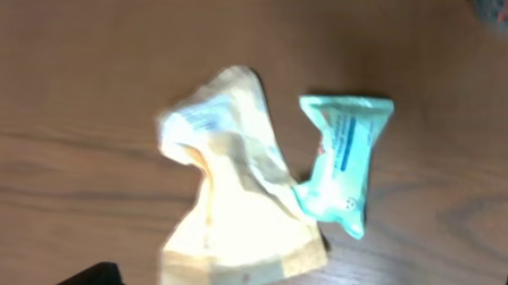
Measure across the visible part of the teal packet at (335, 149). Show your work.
True span ~ 12.0 cm
Edge pixels: (319, 220), (348, 96)
Span in the image = sqrt((348 - 319)**2 + (220 - 96)**2) = 127 px
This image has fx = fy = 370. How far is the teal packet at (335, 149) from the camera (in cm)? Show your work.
Depth = focal length * true span / span in the image = 370 * 12.0 / 127 = 35.0 cm
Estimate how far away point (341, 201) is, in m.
0.33
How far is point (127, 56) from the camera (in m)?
0.43
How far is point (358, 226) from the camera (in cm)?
34.2
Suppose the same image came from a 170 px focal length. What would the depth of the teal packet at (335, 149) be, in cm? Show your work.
Depth = focal length * true span / span in the image = 170 * 12.0 / 127 = 16.1 cm
